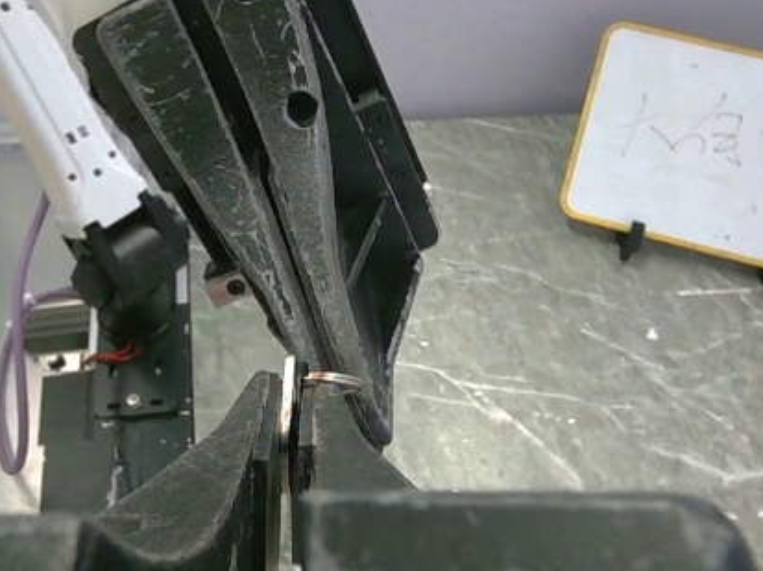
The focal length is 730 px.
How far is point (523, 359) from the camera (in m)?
0.67
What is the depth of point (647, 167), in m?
0.74
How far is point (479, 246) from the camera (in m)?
0.75
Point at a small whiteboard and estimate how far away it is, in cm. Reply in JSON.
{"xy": [747, 156], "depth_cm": 72.8}
